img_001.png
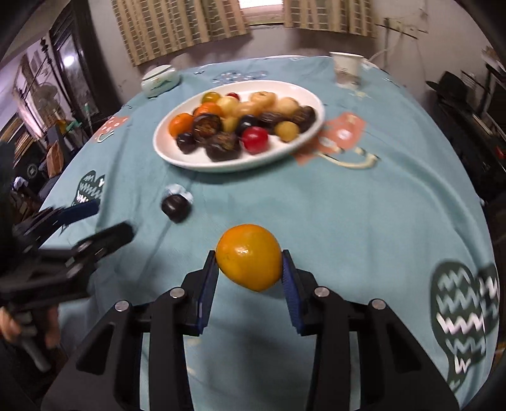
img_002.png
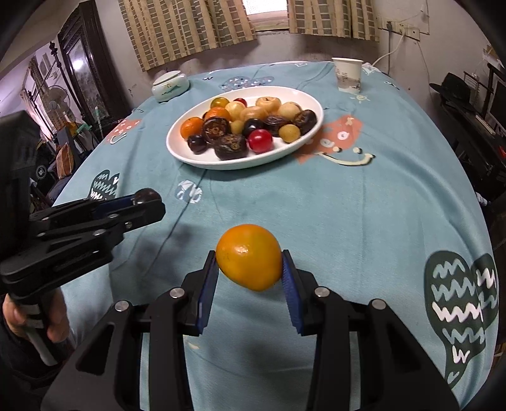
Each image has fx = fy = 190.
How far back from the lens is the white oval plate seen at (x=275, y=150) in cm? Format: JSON {"value_cm": 20.7}
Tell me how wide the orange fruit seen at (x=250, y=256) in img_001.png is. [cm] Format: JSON {"value_cm": 3.6}
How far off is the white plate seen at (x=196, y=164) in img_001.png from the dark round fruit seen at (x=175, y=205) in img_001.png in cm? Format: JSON {"value_cm": 4.7}
